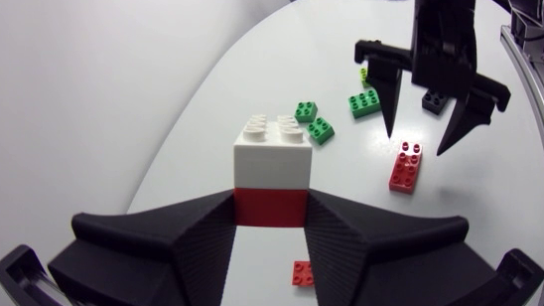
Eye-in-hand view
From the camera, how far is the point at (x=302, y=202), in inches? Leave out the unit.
4.0

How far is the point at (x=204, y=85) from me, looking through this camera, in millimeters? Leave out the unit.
697

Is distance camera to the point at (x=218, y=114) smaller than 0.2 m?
nope

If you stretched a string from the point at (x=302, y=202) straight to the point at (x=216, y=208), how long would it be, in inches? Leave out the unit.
1.7

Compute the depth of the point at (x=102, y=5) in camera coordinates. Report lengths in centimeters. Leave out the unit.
39.7

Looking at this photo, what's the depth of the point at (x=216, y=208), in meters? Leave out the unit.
0.076

